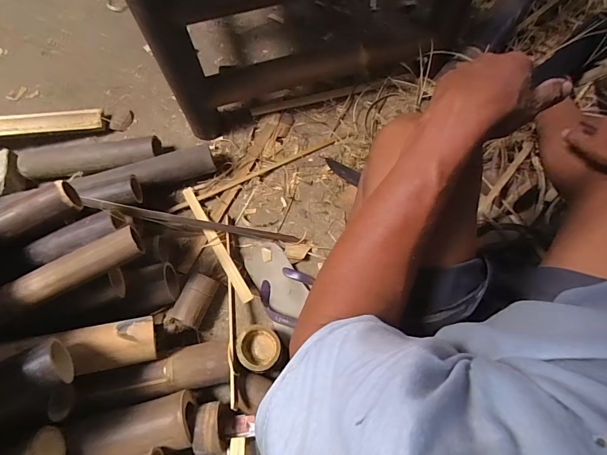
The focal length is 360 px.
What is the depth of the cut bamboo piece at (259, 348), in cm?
64.6
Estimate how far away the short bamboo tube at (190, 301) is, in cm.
69.3
